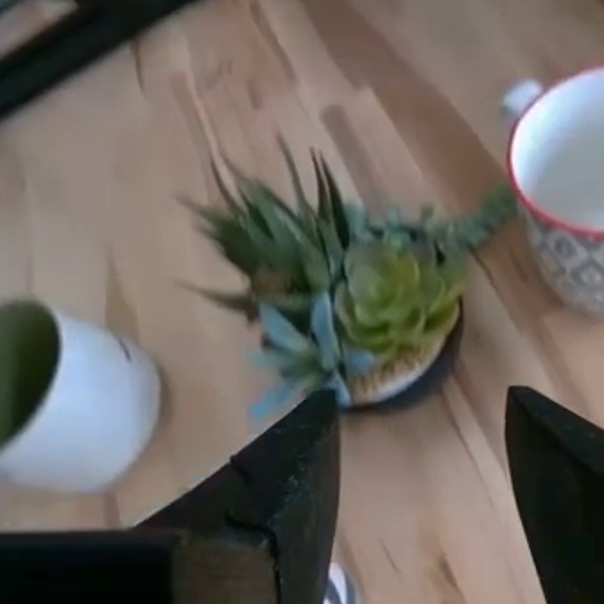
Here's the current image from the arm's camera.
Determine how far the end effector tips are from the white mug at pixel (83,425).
26.8 cm
